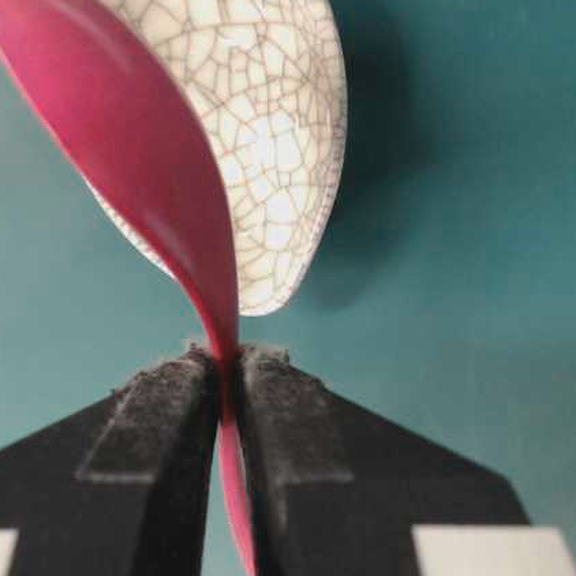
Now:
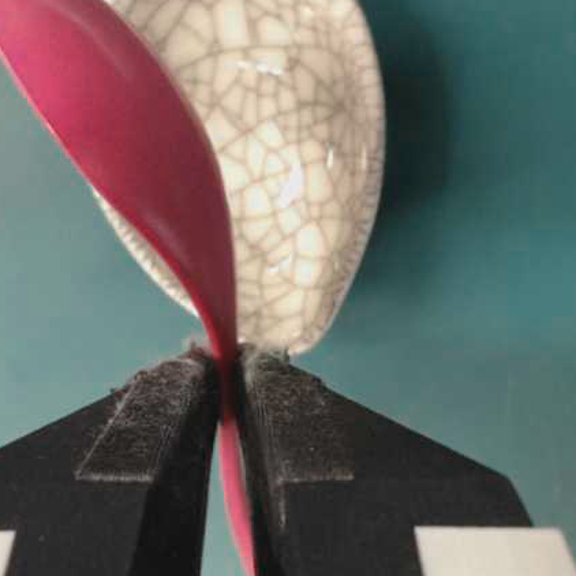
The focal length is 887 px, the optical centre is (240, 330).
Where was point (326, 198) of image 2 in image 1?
[295, 166]
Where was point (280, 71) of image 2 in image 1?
[250, 47]
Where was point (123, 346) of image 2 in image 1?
[106, 312]
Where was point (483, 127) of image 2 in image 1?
[443, 99]
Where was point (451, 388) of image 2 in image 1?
[417, 348]
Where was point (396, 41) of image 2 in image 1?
[359, 19]
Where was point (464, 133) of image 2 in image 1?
[425, 105]
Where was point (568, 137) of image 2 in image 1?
[522, 107]
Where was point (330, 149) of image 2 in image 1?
[298, 119]
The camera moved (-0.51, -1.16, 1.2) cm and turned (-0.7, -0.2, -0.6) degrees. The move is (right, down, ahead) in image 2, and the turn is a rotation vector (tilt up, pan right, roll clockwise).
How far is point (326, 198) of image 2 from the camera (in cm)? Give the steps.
Same point in image 1: (295, 166)
Lens distortion: small
Corrected for the turn = (295, 166) rotated by (0.7, 0.2, 0.6) degrees = (300, 155)
Parallax in y = 155 - 198 = -43 px
Pixels from centre = 155 - 330 = -175 px
Depth = (focal length * move down - pixels from centre * move ahead) / parallax = (887 * (-1.16) - (-175) * 1.2) / (-43) = (-1028.92 - (-210)) / (-43) = -818.92 / (-43) = 19.0 cm
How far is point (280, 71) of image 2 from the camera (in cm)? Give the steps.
Same point in image 1: (250, 47)
Lens distortion: small
Corrected for the turn = (250, 47) rotated by (0.7, 0.2, 0.6) degrees = (256, 35)
Parallax in y = 35 - 71 = -36 px
Pixels from centre = 35 - 330 = -295 px
Depth = (focal length * move down - pixels from centre * move ahead) / parallax = (887 * (-1.16) - (-295) * 1.2) / (-36) = (-1028.92 - (-354)) / (-36) = -674.92 / (-36) = 18.7 cm
